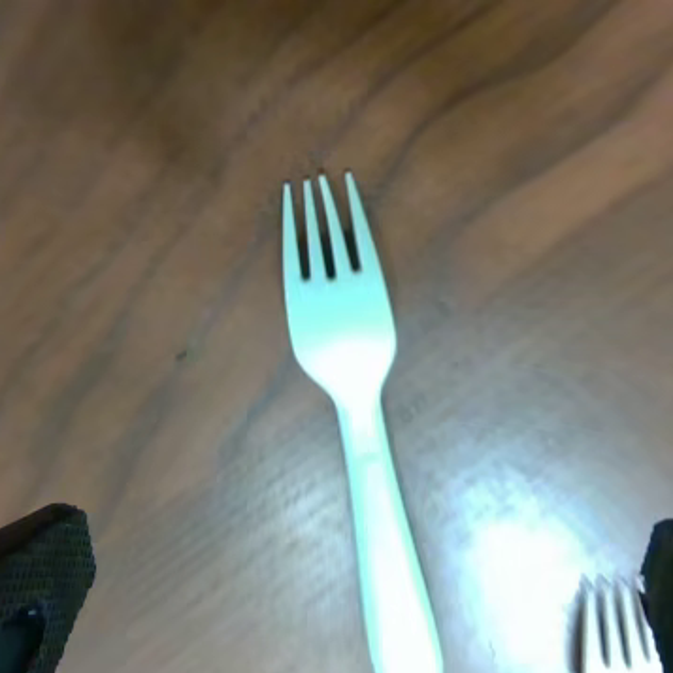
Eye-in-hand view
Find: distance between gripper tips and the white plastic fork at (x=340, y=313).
72 millimetres

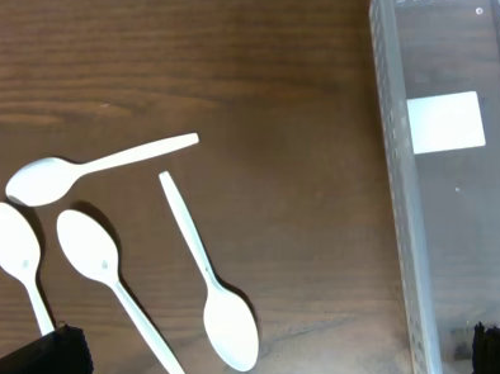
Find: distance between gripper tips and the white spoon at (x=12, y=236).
319 millimetres

